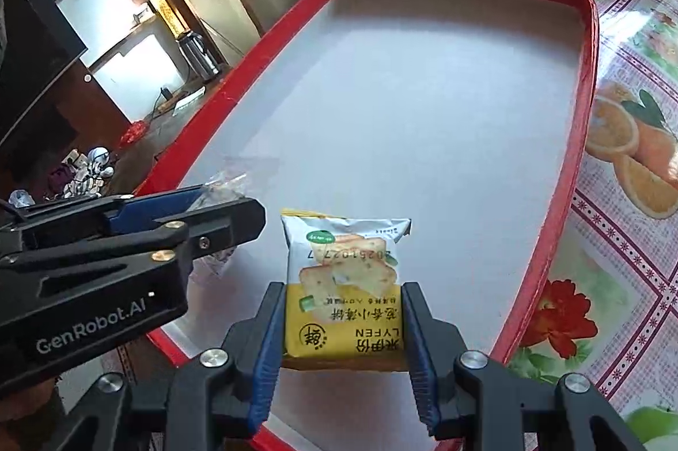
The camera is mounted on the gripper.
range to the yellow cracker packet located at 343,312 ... 11.2 cm
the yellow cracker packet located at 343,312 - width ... 3.8 cm
